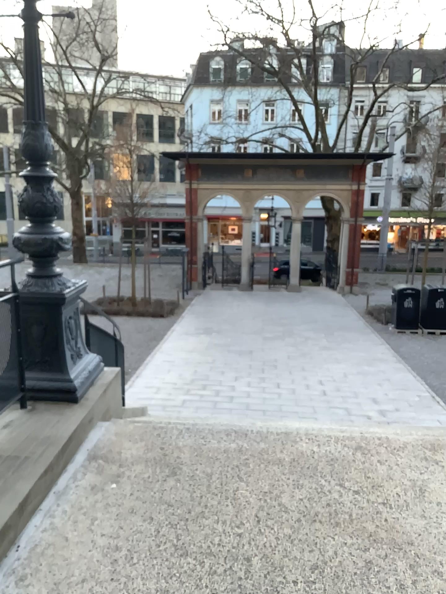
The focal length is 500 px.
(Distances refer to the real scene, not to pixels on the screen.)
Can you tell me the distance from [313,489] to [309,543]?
1.42 ft

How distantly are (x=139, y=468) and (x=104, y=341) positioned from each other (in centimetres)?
206

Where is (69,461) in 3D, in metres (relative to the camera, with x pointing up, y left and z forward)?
(-1.01, 0.89, 2.92)

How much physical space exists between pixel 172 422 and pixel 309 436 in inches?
37.2

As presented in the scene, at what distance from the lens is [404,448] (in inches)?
126

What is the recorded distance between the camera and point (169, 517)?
8.12ft

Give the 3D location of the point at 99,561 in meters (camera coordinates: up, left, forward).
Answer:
(-1.19, 0.53, 2.18)

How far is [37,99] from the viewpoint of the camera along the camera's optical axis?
130 inches

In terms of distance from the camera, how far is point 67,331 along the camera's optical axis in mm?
3574

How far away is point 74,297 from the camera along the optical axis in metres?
3.66

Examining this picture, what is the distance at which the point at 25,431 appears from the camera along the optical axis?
2.98 metres

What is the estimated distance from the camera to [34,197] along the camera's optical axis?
3.38 metres

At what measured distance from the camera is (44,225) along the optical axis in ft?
11.2

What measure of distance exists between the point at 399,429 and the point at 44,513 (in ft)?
7.71

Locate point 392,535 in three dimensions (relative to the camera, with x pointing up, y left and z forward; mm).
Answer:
(-1163, -807, 2359)

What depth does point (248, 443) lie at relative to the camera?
10.6 feet

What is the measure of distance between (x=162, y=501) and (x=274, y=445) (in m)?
0.88

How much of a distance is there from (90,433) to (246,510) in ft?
4.21
